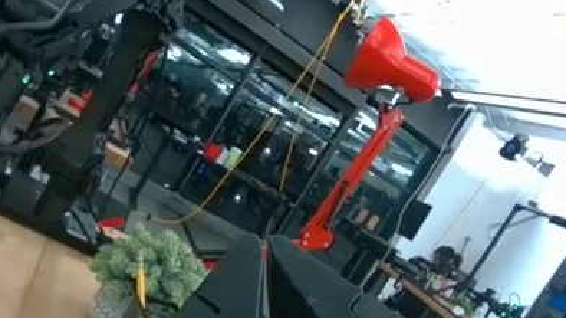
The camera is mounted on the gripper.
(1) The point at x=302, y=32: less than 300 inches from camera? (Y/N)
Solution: Y.
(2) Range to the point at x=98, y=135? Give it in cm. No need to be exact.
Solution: 69 centimeters.
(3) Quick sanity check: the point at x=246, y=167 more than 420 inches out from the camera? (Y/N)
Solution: N.
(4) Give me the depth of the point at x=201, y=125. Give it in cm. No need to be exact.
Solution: 429 centimeters.
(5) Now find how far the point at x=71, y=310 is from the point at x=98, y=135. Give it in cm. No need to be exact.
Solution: 26 centimeters.
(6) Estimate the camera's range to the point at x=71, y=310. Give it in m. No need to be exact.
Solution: 0.55 meters.
